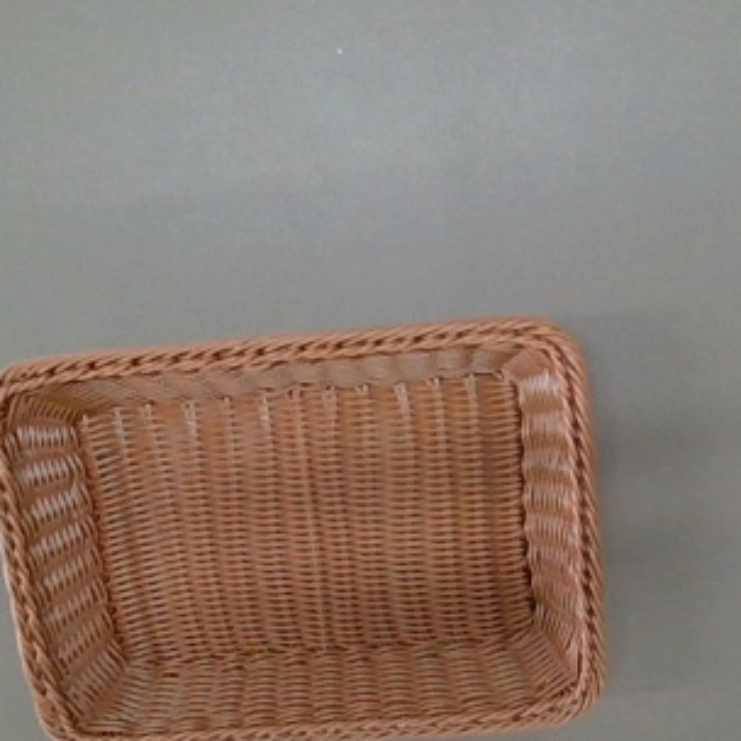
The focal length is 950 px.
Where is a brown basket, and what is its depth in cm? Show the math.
Position in the image: (293, 537)
Opposite edges: (6, 558), (592, 519)
Size in pixels = √((592 - 6)² + (558 - 519)²) = 587 px
Physical size ≈ 33.8 cm
Depth = focal length · physical size / size in pixels = 950 · 33.8 / 587 = 54.7 cm
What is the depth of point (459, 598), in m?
0.602
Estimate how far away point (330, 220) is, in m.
0.557
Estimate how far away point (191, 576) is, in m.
0.604
